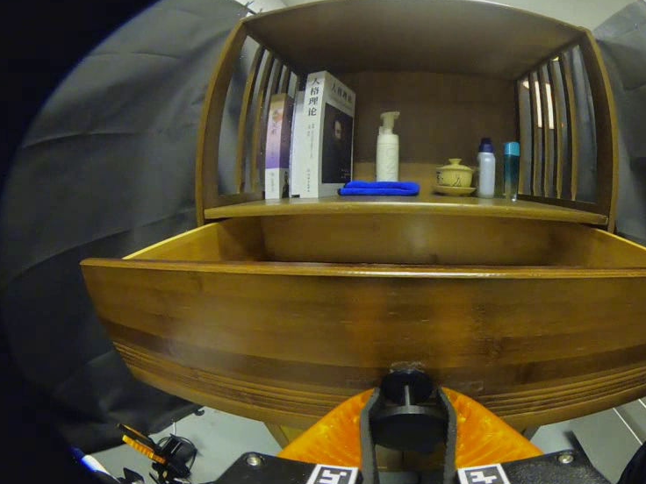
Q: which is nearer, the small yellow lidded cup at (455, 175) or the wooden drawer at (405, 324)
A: the wooden drawer
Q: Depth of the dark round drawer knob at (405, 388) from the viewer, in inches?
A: about 4.8 in
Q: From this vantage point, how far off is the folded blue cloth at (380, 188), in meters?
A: about 0.491 m
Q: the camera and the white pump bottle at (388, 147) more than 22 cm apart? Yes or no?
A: yes
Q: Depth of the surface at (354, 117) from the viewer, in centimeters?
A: about 61.5 cm
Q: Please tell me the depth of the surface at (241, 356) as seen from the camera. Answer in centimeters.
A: about 16.2 cm
